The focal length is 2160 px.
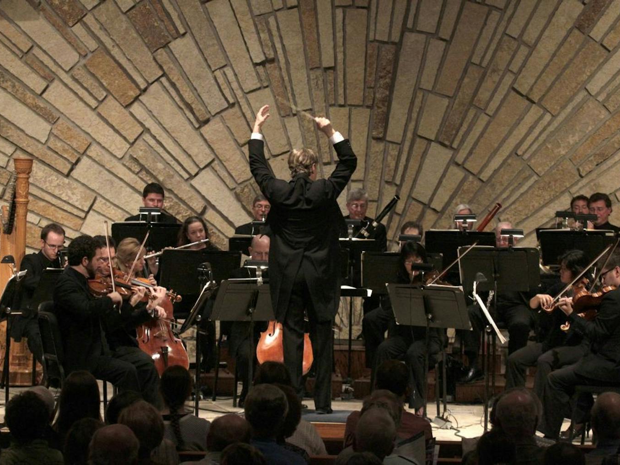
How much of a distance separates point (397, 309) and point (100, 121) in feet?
18.1

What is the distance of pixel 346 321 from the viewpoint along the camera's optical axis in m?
17.5

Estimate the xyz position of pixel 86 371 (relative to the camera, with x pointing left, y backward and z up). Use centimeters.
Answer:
(87, -842, -54)

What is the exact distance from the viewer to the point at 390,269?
13172 millimetres

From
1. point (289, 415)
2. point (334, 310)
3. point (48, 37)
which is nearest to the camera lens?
point (289, 415)

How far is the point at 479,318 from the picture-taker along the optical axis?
45.0 ft

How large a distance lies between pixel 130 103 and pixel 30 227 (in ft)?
4.15

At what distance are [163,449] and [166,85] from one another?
32.5 feet

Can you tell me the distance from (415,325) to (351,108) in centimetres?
532

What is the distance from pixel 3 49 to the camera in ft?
54.1

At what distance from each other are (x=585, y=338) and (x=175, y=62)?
618 centimetres

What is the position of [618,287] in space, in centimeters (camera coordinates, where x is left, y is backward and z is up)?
(-158, -1109, -28)

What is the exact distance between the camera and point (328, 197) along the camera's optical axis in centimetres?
1075

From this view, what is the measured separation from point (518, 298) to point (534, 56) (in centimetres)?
357

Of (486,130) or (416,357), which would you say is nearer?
(416,357)

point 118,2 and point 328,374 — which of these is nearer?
point 328,374

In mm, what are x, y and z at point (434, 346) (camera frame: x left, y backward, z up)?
(-732, -12751, -674)

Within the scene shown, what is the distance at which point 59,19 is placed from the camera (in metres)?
16.6

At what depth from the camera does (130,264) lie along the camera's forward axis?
12265mm

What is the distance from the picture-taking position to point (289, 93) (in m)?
17.4

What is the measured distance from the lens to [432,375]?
14196mm

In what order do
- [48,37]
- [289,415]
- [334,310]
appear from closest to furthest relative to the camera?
[289,415], [334,310], [48,37]

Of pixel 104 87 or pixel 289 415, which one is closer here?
pixel 289 415
